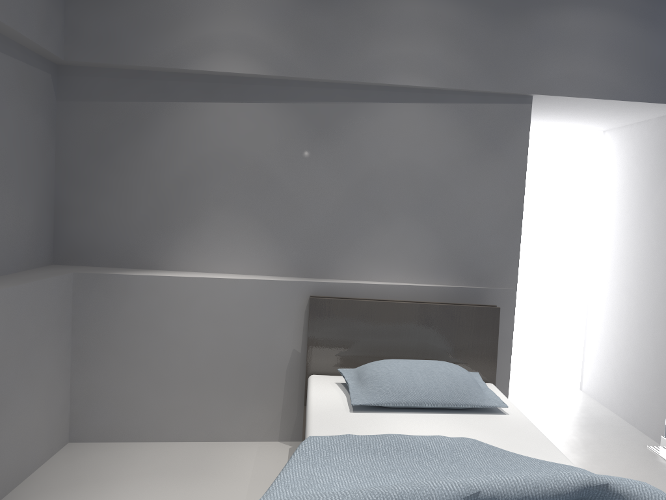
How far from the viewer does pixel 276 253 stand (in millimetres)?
3269

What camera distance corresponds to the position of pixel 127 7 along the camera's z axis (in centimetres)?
304

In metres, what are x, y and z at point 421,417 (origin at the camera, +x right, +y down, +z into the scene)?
(0.38, 0.73, 2.50)

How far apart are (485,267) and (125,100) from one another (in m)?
2.23

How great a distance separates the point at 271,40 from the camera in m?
3.10

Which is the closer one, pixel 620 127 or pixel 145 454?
pixel 145 454

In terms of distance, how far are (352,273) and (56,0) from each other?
2.09 m

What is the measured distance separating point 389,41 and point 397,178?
2.43ft

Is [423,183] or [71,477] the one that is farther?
[423,183]

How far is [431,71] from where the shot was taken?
317 centimetres

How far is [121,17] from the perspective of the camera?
3.05 meters

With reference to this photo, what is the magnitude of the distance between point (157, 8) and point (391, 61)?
128 cm

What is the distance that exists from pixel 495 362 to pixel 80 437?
2.24 meters

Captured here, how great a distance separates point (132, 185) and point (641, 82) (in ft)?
9.58

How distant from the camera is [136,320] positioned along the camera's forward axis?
303 cm

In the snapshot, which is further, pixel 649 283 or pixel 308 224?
pixel 649 283

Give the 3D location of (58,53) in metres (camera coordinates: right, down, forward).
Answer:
(-1.42, -1.01, 2.98)

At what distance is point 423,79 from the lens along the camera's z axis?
125 inches

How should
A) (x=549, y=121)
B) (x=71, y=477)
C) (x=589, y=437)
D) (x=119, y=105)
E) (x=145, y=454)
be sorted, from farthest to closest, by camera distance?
1. (x=549, y=121)
2. (x=589, y=437)
3. (x=119, y=105)
4. (x=145, y=454)
5. (x=71, y=477)

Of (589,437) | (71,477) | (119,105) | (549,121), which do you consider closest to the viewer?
(71,477)

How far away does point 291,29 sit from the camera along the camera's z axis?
311 centimetres

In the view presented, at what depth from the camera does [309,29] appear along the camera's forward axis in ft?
10.2

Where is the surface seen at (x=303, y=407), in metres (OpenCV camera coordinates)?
(-0.16, 0.87, 3.20)
